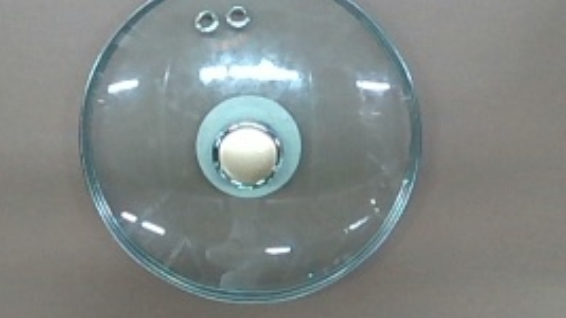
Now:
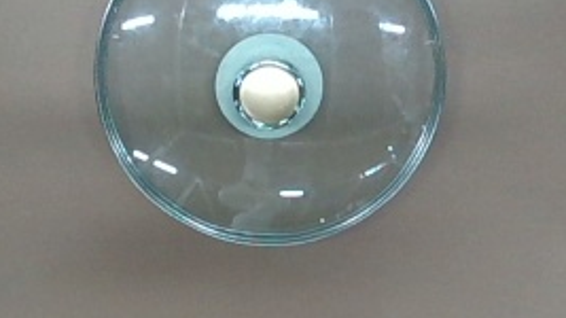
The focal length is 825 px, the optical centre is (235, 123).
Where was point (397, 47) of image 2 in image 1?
[373, 104]
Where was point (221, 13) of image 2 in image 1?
[201, 77]
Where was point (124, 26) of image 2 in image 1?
[107, 91]
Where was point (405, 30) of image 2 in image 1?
[381, 88]
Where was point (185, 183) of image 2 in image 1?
[173, 243]
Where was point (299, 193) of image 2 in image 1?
[286, 250]
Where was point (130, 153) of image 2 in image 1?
[117, 215]
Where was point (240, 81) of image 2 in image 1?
[219, 142]
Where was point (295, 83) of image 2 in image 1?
[272, 143]
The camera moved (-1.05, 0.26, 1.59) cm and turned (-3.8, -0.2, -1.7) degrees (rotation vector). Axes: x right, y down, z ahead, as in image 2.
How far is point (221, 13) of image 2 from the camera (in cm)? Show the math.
In image 1: (201, 77)
Lens distortion: small
Without the rotation = (201, 77) rotated by (3.8, 0.2, 1.7) degrees = (206, 21)
Shift in x = 206 - 221 = -15 px
Pixels from centre = 206 - 235 = -29 px
Depth = (focal length · move right - pixels from centre · move ahead) / shift = (825 · (-1.05) - (-29) · 1.59) / (-15) = (-866.25 - (-46.11)) / (-15) = -820.14 / (-15) = 54.7 cm
